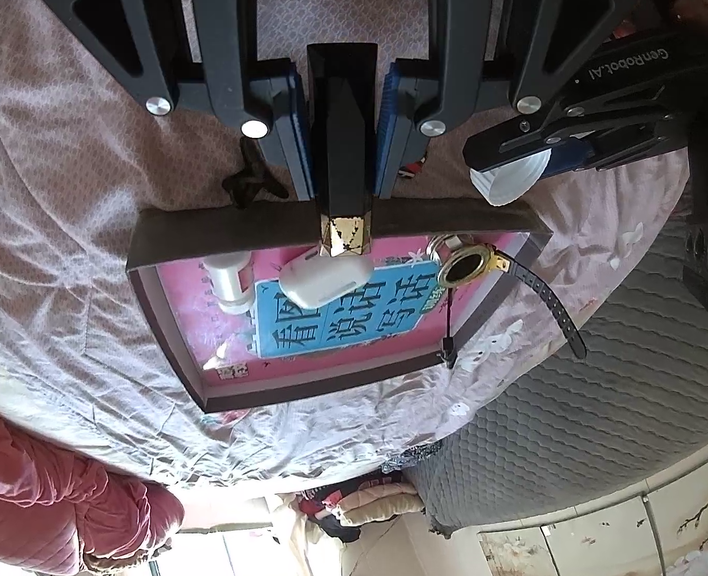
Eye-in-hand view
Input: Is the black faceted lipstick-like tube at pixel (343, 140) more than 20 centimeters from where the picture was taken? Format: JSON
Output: {"value": false}
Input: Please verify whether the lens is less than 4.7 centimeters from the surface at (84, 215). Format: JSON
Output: {"value": false}
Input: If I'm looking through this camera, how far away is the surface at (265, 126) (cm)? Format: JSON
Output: {"value_cm": 7.3}
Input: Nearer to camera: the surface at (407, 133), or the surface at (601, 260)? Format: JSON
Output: {"value": "surface at (407, 133)"}
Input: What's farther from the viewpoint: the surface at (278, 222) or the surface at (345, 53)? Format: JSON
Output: {"value": "surface at (278, 222)"}
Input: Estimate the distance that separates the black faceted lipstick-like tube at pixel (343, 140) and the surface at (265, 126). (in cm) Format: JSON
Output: {"value_cm": 3.1}
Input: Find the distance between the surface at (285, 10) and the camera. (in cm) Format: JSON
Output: {"value_cm": 9.1}
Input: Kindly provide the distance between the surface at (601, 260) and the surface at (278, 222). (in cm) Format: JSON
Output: {"value_cm": 46.6}
